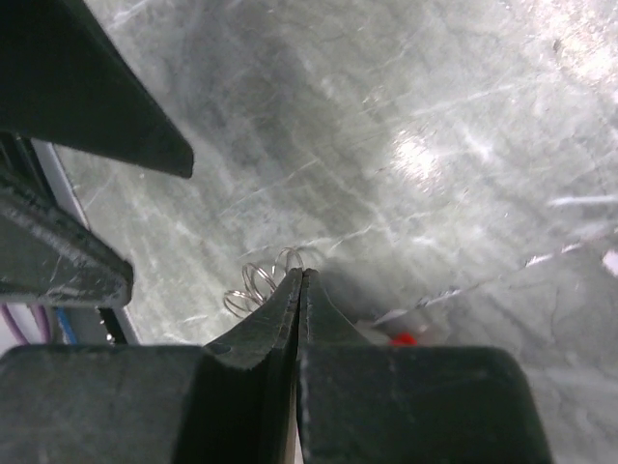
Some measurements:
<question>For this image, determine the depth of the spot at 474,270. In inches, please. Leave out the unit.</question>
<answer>5</answer>
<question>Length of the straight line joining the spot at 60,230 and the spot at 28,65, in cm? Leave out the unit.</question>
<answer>8</answer>
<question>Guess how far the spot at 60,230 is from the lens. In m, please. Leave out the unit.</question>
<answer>0.08</answer>
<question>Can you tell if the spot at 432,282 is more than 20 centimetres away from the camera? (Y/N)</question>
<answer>N</answer>
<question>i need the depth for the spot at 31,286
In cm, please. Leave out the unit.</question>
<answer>9</answer>
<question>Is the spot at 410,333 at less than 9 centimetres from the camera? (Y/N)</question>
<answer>N</answer>
